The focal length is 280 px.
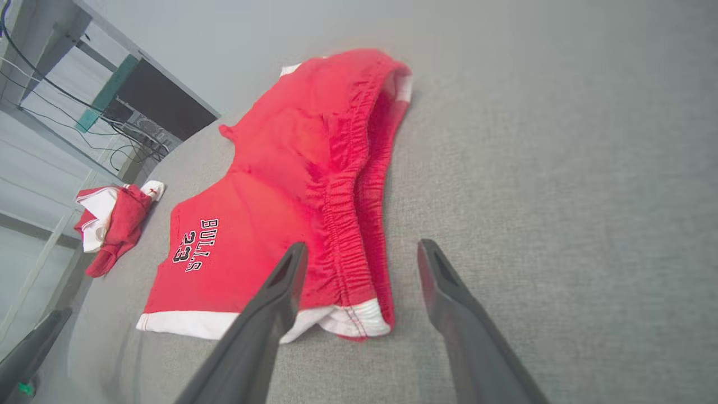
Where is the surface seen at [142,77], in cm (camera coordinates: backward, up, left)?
(-107.5, 49.2, 85.5)

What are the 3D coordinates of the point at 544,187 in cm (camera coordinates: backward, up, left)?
(-14.5, 0.7, -9.8)

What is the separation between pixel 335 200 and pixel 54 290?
6.200 ft

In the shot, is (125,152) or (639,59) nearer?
(639,59)

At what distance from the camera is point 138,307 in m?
0.32

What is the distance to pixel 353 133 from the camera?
196mm

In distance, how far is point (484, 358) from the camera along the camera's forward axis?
6.1 cm

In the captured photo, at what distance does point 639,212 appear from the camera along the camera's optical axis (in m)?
0.12

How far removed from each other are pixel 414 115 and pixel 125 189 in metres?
0.45

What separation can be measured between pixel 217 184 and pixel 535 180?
1.030 ft

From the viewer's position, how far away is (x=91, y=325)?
39.0 cm

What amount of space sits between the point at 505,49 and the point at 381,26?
0.609 ft

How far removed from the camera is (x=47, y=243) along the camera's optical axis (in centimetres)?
126.4

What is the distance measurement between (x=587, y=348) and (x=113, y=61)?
1.73m

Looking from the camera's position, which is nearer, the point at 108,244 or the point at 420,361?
the point at 420,361

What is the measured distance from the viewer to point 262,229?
0.740 feet

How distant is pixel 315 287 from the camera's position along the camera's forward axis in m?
0.15

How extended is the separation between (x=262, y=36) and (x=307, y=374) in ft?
2.28

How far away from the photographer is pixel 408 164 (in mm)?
198

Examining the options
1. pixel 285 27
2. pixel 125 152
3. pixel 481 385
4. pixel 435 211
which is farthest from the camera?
pixel 125 152

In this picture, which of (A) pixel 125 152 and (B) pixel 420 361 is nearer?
(B) pixel 420 361

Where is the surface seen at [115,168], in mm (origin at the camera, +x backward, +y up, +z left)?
(-1316, 159, 1175)

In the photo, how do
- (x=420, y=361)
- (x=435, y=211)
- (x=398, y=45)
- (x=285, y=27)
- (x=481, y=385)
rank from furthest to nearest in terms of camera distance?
(x=285, y=27)
(x=398, y=45)
(x=435, y=211)
(x=420, y=361)
(x=481, y=385)
